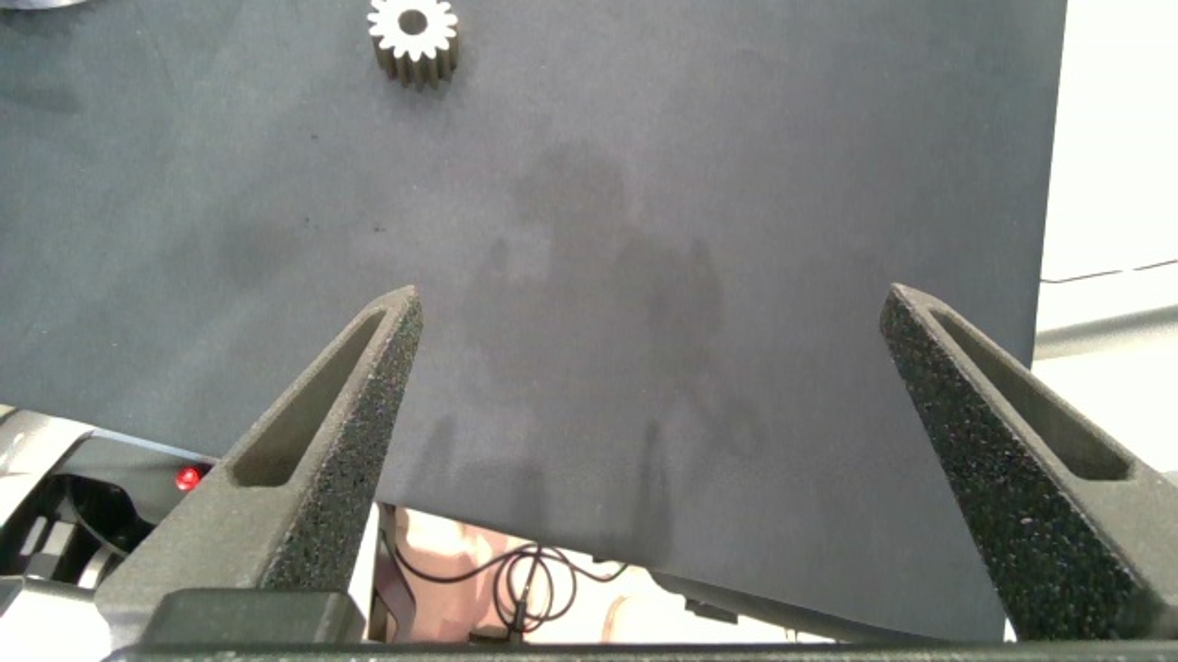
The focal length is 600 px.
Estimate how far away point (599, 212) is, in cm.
32.3
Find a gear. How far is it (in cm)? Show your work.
Location: (424, 45)
Edges: (374, 44), (457, 44)
Apparent span = 457 - 374 = 83 px
True span: about 4.0 cm
Distance = focal length * true span / apparent span = 600 * 4.0 / 83 = 28.9 cm
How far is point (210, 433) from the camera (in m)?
0.270
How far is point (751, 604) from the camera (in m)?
0.339
